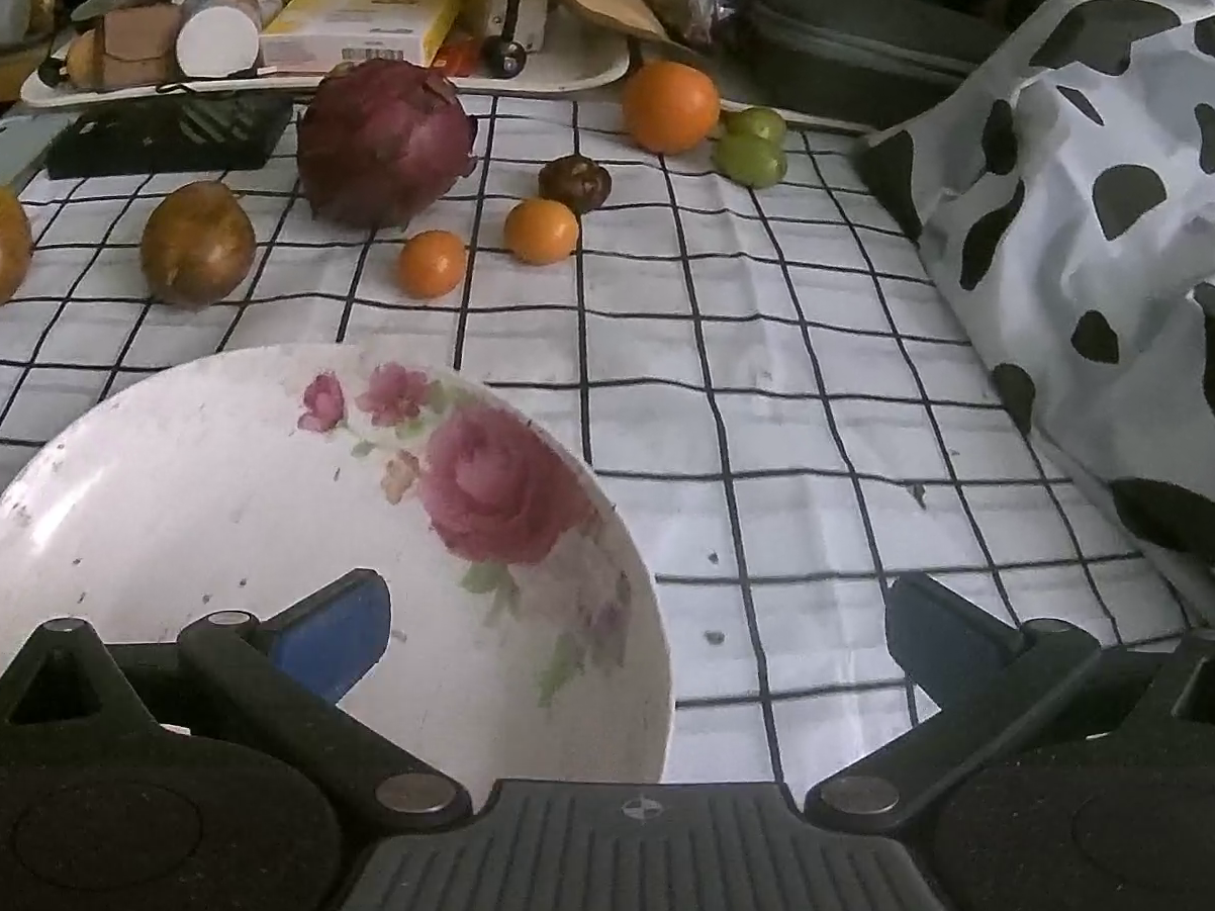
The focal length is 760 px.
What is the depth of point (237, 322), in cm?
27.1
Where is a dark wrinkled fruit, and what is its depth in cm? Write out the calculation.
Pixel: (574, 181)
Opposite edges: (544, 166), (607, 198)
Size in the image = √((607 − 544)² + (198 − 166)²) = 71 px
Physical size ≈ 3.4 cm
Depth = focal length × physical size / size in the image = 760 × 3.4 / 71 = 36.4 cm
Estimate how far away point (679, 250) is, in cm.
33.9
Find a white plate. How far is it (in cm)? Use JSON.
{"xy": [248, 477], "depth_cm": 21.6}
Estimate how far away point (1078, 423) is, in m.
0.285
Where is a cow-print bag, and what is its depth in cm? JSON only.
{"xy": [1186, 212], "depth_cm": 30.6}
